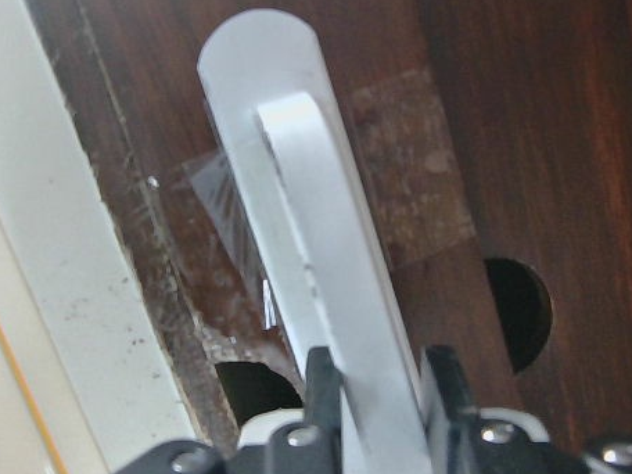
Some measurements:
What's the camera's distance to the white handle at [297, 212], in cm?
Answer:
Depth: 14.1 centimeters.
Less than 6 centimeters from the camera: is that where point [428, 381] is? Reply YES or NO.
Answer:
NO
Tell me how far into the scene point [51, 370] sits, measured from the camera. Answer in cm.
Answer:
The camera is 18.4 centimeters from point [51, 370].
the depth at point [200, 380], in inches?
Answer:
That's 7.2 inches.
